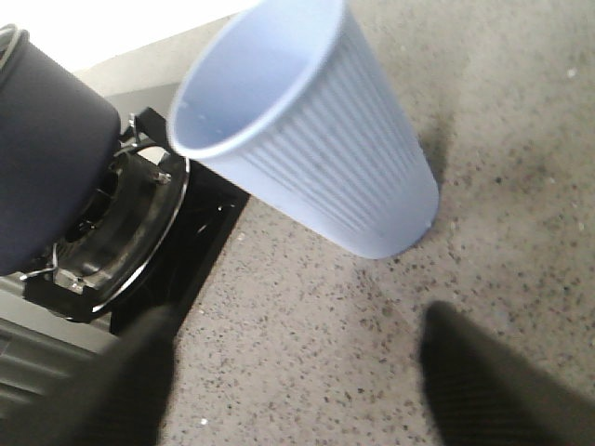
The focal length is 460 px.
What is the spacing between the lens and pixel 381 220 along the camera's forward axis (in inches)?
7.61

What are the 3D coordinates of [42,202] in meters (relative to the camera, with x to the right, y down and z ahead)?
(-0.160, -0.006, 0.292)

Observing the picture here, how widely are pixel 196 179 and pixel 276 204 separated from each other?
20.7cm

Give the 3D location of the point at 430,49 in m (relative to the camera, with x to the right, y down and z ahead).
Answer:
(0.088, -0.105, 0.298)

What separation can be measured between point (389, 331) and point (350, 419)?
0.130 ft

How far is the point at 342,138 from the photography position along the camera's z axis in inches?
6.07

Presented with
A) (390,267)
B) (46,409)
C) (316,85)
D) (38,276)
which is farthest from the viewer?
(38,276)

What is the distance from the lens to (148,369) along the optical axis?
93mm

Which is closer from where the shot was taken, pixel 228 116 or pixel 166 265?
pixel 228 116

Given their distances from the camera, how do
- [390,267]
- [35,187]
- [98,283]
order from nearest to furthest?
[390,267] → [35,187] → [98,283]

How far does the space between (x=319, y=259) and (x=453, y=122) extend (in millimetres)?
104

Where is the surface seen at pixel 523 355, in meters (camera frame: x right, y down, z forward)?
(0.082, 0.051, 0.165)

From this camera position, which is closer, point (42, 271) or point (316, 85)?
point (316, 85)

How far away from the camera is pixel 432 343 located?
100 millimetres

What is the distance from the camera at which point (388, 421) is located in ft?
0.592

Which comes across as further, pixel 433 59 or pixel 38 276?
pixel 38 276

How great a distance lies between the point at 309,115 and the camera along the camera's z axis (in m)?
0.143

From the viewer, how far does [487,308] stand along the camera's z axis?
7.13 inches

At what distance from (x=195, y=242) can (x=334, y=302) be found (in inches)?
5.21

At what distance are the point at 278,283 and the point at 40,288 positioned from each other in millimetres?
164

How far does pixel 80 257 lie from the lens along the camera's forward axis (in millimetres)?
341

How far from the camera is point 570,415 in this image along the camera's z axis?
0.220ft
